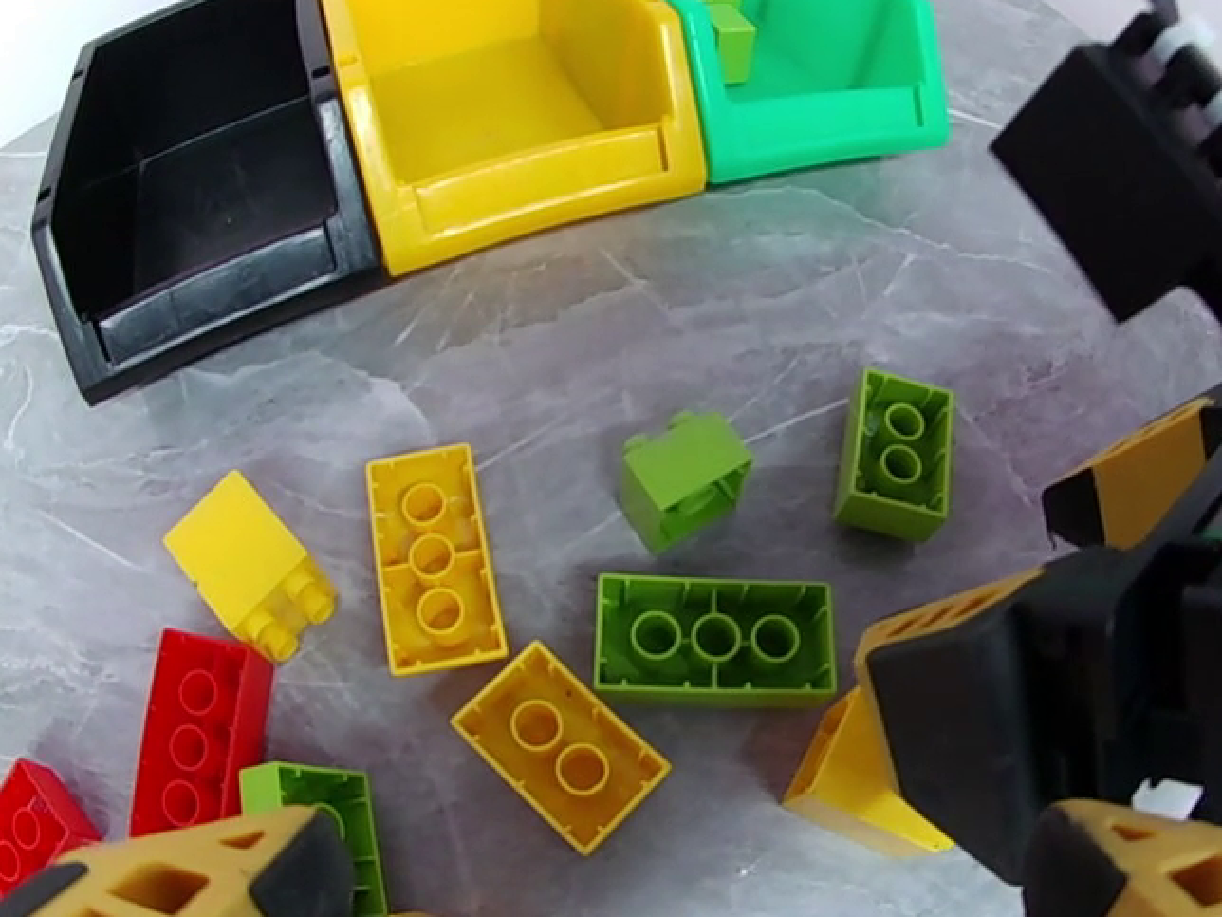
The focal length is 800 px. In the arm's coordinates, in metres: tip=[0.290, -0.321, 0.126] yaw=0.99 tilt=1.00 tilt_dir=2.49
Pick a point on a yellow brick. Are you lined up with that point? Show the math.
Yellow brick: at (843, 785)
Where the gripper would land if it went straight down: (648, 873)
Gap right in the picture ≈ 0.044 m
Gap up in the picture ≈ 0.020 m
Picture right, in the arm's axes = (cos(yaw), sin(yaw)) = (cos(0.99), sin(0.99)) = (0.549, 0.836)
Picture up, in the arm's axes = (-sin(yaw), cos(yaw)) = (-0.836, 0.549)
Move = gap right × picture right + gap up × picture up = 0.044 × (0.549, 0.836) + 0.020 × (-0.836, 0.549) = (0.007, 0.048) m
New position = tip + move = (0.290, -0.321) + (0.007, 0.048) = (0.297, -0.273) m
Distance to move = √(0.007² + 0.048²) = 0.049 m
Lined up (within 0.02 m)? 0.049 ≥ 0.02, so no
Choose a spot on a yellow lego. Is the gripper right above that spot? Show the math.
Yellow lego: at (536, 724)
Where the gripper would land if it went straight down: (648, 873)
Gap right in the picture ≈ -0.031 m
Gap up in the picture ≈ 0.037 m
Picture right, in the arm's axes = (cos(yaw), sin(yaw)) = (cos(0.99), sin(0.99)) = (0.549, 0.836)
Picture up, in the arm's axes = (-sin(yaw), cos(yaw)) = (-0.836, 0.549)
Move = gap right × picture right + gap up × picture up = -0.031 × (0.549, 0.836) + 0.037 × (-0.836, 0.549) = (-0.048, -0.006) m
New position = tip + move = (0.290, -0.321) + (-0.048, -0.006) = (0.242, -0.327) m
Distance to move = √((-0.048)² + (-0.006)²) = 0.048 m
Lined up (within 0.02 m)? 0.048 ≥ 0.02, so no
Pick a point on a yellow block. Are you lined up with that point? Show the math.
Yellow block: at (251, 572)
Where the gripper would land if it went straight down: (648, 873)
Gap right in the picture ≈ -0.112 m
Gap up in the picture ≈ 0.067 m
Picture right, in the arm's axes = (cos(yaw), sin(yaw)) = (cos(0.99), sin(0.99)) = (0.549, 0.836)
Picture up, in the arm's axes = (-sin(yaw), cos(yaw)) = (-0.836, 0.549)
Move = gap right × picture right + gap up × picture up = -0.112 × (0.549, 0.836) + 0.067 × (-0.836, 0.549) = (-0.118, -0.057) m
New position = tip + move = (0.290, -0.321) + (-0.118, -0.057) = (0.172, -0.378) m
Distance to move = √((-0.118)² + (-0.057)²) = 0.131 m
Lined up (within 0.02 m)? 0.131 ≥ 0.02, so no
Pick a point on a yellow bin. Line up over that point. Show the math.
Yellow bin: at (515, 82)
Where the gripper would land if it went straight down: (648, 873)
Gap right in the picture ≈ -0.076 m
Gap up in the picture ≈ 0.325 m
Picture right, in the arm's axes = (cos(yaw), sin(yaw)) = (cos(0.99), sin(0.99)) = (0.549, 0.836)
Picture up, in the arm's axes = (-sin(yaw), cos(yaw)) = (-0.836, 0.549)
Move = gap right × picture right + gap up × picture up = -0.076 × (0.549, 0.836) + 0.325 × (-0.836, 0.549) = (-0.313, 0.115) m
New position = tip + move = (0.290, -0.321) + (-0.313, 0.115) = (-0.023, -0.206) m
Distance to move = √((-0.313)² + 0.115²) = 0.333 m
Lined up before moving (within 0.02 m)? 0.333 ≥ 0.02, so no
